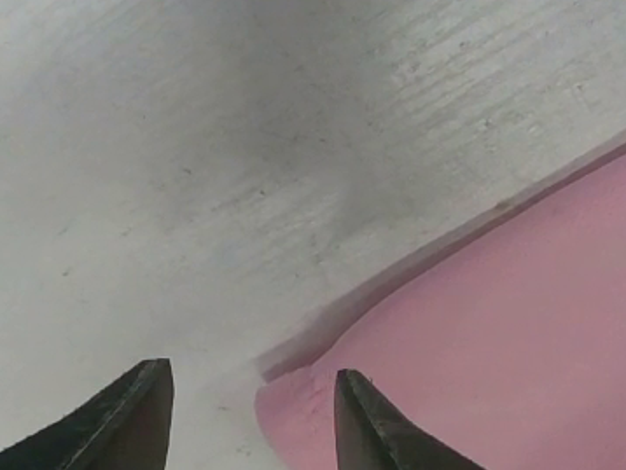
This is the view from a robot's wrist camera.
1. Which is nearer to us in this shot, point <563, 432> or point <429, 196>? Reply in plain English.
That's point <429, 196>.
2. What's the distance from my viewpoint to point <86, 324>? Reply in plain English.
19.2 cm from the camera.
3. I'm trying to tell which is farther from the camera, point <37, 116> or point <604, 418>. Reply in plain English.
The more distant is point <604, 418>.
